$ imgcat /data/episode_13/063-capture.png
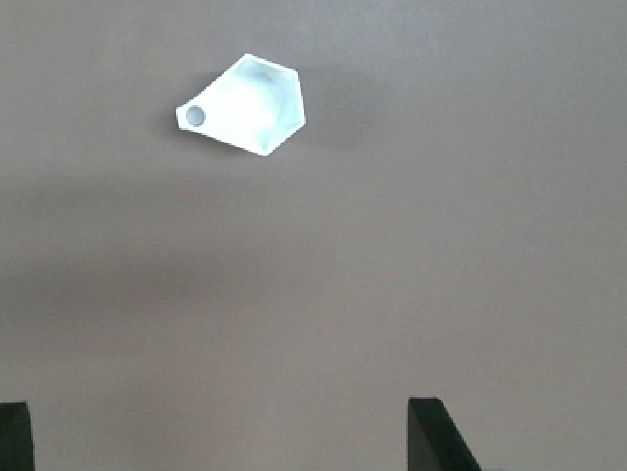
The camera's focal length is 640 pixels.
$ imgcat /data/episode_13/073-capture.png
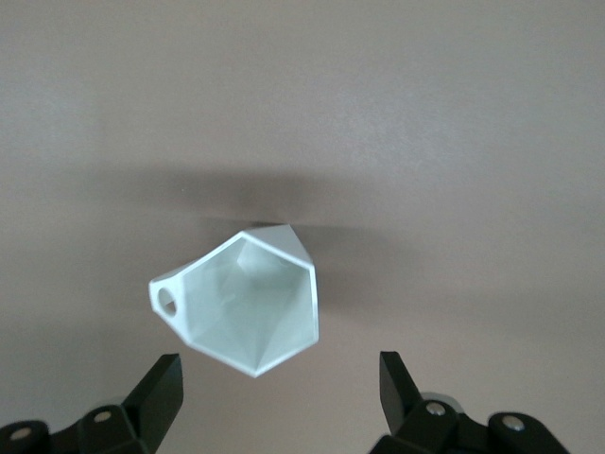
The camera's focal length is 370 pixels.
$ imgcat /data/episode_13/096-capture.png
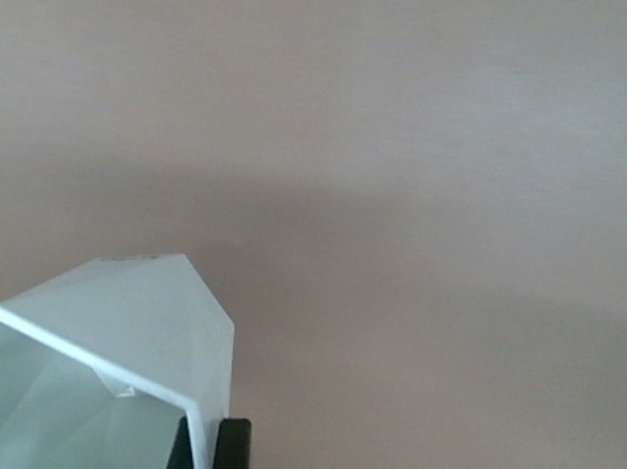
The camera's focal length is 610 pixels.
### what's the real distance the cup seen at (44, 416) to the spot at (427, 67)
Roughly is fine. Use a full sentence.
In the real scene, the cup seen at (44, 416) and the spot at (427, 67) are separated by 298 mm, point to point.

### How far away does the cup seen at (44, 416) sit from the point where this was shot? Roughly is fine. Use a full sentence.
The camera depth at the cup seen at (44, 416) is 181 mm.

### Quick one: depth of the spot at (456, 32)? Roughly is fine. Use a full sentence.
Measured from the camera, the spot at (456, 32) is 376 mm away.

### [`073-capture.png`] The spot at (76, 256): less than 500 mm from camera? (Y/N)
Y

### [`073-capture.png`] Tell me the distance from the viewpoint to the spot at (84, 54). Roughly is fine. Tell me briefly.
The depth of the spot at (84, 54) is 282 mm.

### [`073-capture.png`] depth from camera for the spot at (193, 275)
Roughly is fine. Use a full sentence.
Along the camera's viewing axis, the spot at (193, 275) is 213 mm out.

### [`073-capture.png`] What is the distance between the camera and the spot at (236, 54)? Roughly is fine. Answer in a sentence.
The camera's distance to the spot at (236, 54) comes out to 275 mm.

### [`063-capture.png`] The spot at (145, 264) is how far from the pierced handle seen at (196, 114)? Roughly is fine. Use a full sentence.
The pierced handle seen at (196, 114) and the spot at (145, 264) sit about 167 mm from each other.

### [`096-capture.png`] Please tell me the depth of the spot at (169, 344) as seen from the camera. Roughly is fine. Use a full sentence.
Relative to the camera, the spot at (169, 344) sits at a depth of 149 mm.

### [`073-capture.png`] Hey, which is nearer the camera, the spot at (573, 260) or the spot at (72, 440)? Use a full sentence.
Comparing the spot at (573, 260) with the spot at (72, 440), the nearer to the camera is the spot at (72, 440).

